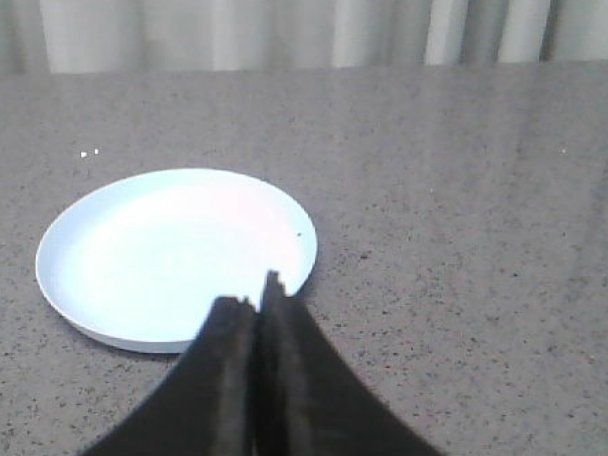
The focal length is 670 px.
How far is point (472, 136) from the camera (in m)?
0.614
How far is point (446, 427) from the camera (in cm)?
35.1
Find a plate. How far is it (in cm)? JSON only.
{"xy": [136, 261], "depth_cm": 47.1}
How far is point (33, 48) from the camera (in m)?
0.751
